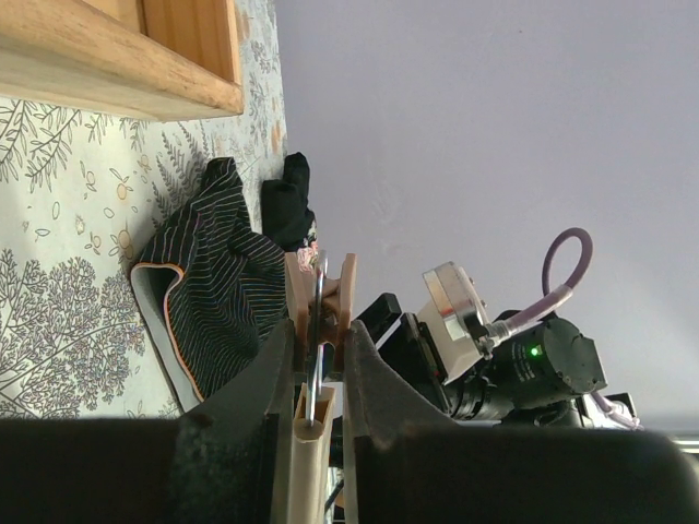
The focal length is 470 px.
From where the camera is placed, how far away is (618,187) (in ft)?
2.74

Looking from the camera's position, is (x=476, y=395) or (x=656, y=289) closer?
(x=476, y=395)

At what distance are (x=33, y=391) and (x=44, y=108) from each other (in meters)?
0.11

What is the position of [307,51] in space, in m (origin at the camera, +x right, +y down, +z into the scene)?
(-0.069, -0.343, 0.765)

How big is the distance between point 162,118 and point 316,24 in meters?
0.59

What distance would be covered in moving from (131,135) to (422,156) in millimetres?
631

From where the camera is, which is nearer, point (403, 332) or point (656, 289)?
point (403, 332)

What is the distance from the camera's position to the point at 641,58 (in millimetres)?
774

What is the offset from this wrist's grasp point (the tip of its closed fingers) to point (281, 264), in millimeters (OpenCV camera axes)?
(-52, -18, 271)

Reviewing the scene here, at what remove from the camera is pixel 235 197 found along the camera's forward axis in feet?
1.04

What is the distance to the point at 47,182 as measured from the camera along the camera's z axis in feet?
0.58

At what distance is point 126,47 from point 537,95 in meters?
0.79

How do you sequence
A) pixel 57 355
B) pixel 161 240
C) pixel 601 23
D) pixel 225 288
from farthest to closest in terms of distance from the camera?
pixel 601 23 > pixel 225 288 > pixel 161 240 > pixel 57 355

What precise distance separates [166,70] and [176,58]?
0.044 feet

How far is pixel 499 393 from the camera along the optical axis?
1.210ft

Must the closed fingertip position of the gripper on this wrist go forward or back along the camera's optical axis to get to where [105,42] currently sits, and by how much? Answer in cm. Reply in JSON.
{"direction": "back", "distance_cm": 2.1}

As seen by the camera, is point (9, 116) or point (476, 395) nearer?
point (9, 116)

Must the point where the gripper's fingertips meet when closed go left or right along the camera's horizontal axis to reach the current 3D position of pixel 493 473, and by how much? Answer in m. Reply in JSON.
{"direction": "right", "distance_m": 0.019}

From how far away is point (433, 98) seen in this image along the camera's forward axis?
0.79 meters

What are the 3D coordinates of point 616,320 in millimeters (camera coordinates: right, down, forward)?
(505, 111, 907)

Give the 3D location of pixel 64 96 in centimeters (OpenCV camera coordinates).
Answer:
(-10.2, -5.9, 16.3)

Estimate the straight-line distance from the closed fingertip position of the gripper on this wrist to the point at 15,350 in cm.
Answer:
10.8

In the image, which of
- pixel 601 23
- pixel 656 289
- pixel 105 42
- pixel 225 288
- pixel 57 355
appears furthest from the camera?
pixel 656 289

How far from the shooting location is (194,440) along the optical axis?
39 mm

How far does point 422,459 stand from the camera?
3.6cm

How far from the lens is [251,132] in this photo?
516 millimetres
